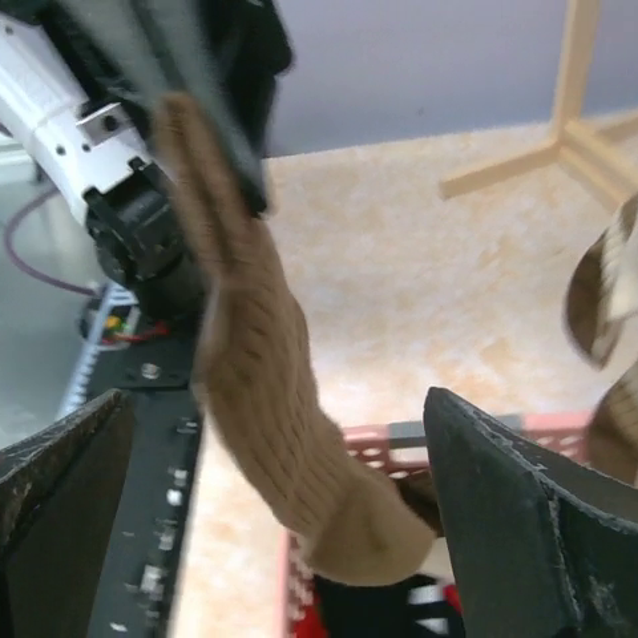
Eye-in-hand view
sideways move needed to align with the red plastic basket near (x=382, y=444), in centimetres? Leave out the unit. Use signs: + is right.
5.8

Distance, please: fingertips to the plain brown ribbed sock near (x=334, y=501). (in centimetres) Leave out the unit.
6.4

What forward distance along the gripper's pointing direction separates the fingertips from the red plastic basket, in centimetres? Leave out the unit.
9.0

